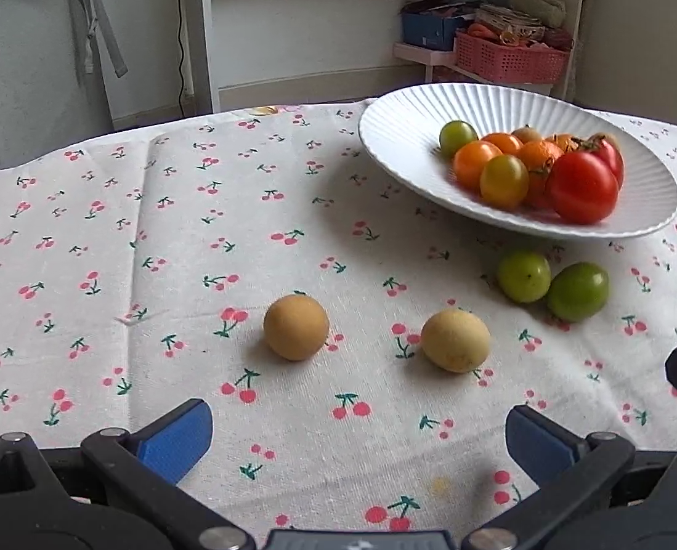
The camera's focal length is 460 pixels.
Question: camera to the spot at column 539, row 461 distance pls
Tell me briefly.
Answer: It's about 10.8 centimeters away.

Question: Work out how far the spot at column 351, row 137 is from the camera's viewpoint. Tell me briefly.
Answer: Roughly 33.7 centimeters.

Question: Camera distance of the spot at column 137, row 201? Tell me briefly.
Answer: The camera is 28.0 centimeters from the spot at column 137, row 201.

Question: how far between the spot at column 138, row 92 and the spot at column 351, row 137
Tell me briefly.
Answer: It's about 97.6 centimeters.

